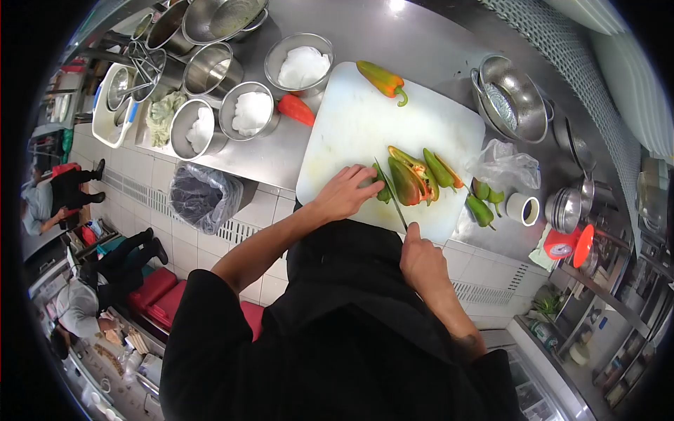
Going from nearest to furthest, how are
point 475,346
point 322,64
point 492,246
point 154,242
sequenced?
point 475,346, point 322,64, point 492,246, point 154,242

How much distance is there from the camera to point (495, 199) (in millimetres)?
484

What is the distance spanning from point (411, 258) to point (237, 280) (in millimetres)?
295

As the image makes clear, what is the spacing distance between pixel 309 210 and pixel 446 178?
0.295 m

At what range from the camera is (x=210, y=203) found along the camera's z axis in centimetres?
94.7

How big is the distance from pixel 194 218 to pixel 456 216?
3.474ft

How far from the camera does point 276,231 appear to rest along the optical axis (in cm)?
38.0

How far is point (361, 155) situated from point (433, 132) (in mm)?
175

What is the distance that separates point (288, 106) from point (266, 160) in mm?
134

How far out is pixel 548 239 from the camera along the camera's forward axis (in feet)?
1.878

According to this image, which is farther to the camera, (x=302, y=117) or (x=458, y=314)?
(x=302, y=117)

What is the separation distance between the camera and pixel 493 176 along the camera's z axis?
0.326 meters

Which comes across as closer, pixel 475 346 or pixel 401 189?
pixel 475 346

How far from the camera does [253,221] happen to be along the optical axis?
1.395 m

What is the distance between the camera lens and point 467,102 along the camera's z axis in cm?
44.3

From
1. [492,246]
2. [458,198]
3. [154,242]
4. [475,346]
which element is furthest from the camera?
[154,242]

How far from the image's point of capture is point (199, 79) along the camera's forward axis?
1.121ft

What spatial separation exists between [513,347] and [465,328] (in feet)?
8.084

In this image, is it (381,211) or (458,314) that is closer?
(458,314)

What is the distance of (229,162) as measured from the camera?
44.5cm

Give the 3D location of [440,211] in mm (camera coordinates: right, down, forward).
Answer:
(206, -10, 487)

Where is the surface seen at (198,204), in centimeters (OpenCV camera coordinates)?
(-76.3, -5.5, 86.5)

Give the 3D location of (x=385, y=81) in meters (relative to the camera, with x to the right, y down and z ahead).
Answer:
(0.063, -0.268, 0.371)
